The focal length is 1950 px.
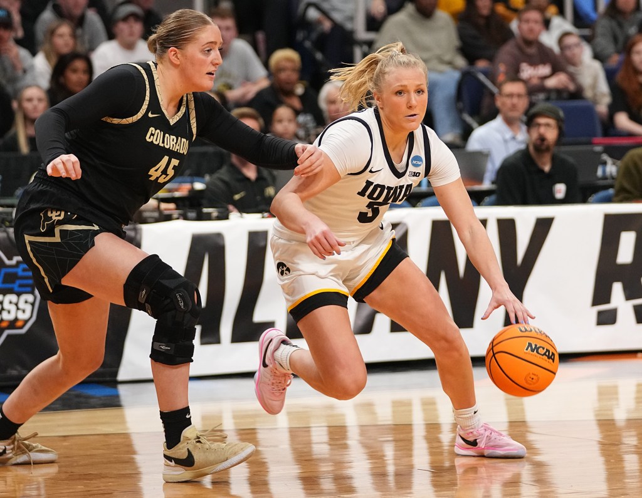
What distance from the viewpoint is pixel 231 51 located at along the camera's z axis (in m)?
21.2

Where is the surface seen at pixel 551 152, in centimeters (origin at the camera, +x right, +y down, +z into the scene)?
(187, -78, 1582)

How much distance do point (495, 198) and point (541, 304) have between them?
2223 mm

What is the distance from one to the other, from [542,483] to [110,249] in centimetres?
185

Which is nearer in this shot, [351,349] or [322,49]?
[351,349]

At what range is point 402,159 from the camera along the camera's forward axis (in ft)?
26.6

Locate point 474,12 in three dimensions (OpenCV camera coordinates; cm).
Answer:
(187, -288, 2367)

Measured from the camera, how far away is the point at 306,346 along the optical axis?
1322 cm

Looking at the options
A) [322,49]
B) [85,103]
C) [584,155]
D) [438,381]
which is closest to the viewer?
[85,103]

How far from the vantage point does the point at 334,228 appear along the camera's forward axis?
8297 mm

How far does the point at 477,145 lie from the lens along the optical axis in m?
18.2

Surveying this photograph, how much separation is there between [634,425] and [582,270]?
444cm

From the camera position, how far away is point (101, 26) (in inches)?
829

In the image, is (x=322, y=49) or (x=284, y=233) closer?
(x=284, y=233)

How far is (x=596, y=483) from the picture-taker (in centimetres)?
716

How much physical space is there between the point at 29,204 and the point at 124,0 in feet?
43.5

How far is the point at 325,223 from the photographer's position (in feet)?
25.8

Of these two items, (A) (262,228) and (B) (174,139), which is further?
(A) (262,228)

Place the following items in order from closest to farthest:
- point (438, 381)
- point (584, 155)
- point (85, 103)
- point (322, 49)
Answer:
point (85, 103) → point (438, 381) → point (584, 155) → point (322, 49)

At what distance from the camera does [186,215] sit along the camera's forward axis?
533 inches

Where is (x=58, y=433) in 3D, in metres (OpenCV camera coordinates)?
(-1.34, 0.94, 9.92)

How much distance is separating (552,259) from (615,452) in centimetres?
558

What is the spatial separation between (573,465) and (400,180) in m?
1.37
